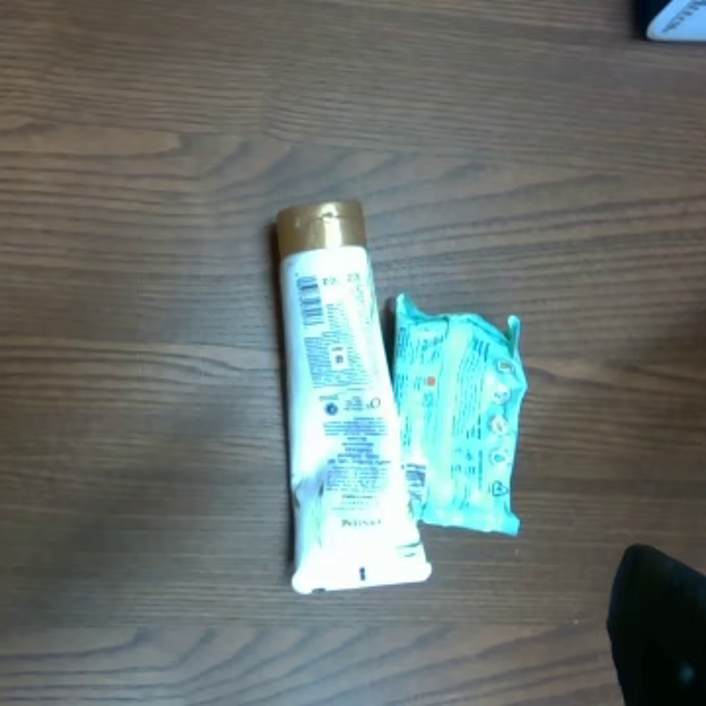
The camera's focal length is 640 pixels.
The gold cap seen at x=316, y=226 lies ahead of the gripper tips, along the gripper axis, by 10.1 inches.
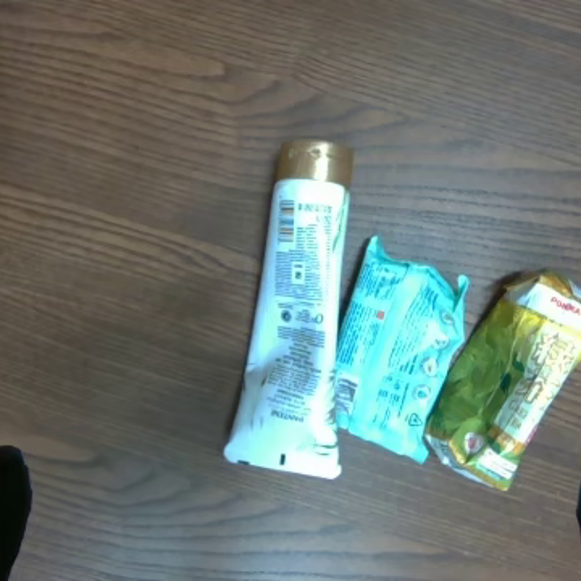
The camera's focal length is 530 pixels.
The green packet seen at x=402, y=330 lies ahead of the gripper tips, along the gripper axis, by 8.9 inches.
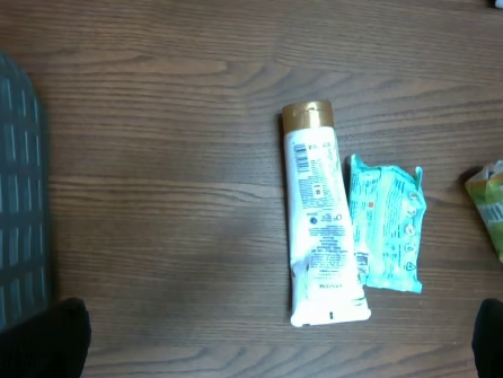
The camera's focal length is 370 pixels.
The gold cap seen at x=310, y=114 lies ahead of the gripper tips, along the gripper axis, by 10.1 inches.
